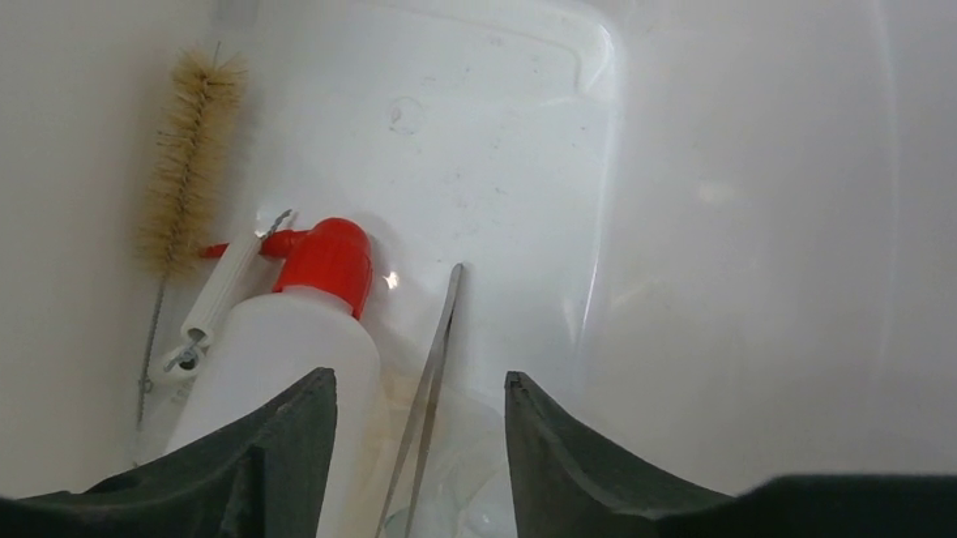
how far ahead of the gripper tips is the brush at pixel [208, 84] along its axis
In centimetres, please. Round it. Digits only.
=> 13
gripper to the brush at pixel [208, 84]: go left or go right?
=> left
